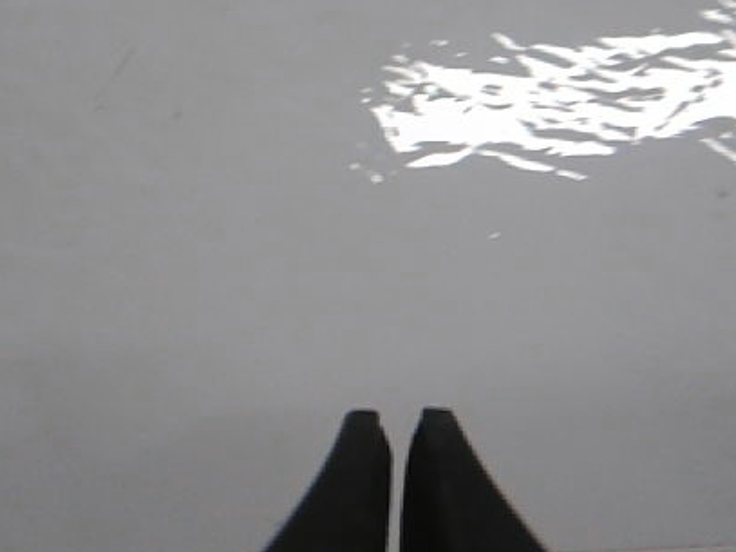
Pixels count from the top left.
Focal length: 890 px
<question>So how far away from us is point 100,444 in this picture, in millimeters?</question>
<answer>approximately 210 mm</answer>
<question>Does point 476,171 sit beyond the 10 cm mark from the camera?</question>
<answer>yes</answer>
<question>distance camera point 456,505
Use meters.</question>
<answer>approximately 0.089 m</answer>
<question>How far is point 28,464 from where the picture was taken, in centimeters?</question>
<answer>approximately 20.9 cm</answer>
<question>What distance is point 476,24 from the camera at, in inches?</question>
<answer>approximately 9.3 in</answer>
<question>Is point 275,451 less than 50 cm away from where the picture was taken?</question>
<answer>yes</answer>
